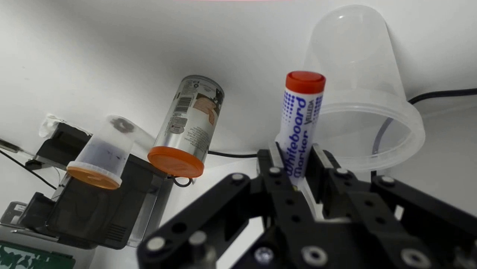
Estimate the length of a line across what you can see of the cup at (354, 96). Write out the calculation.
Physical size ≈ 16.0 cm
Endpoints: (324, 16), (382, 169)
Size in pixels = √((382 − 324)² + (169 − 16)²) = 164 px
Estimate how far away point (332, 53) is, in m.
0.29
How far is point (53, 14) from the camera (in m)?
0.34
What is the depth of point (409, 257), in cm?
7.0
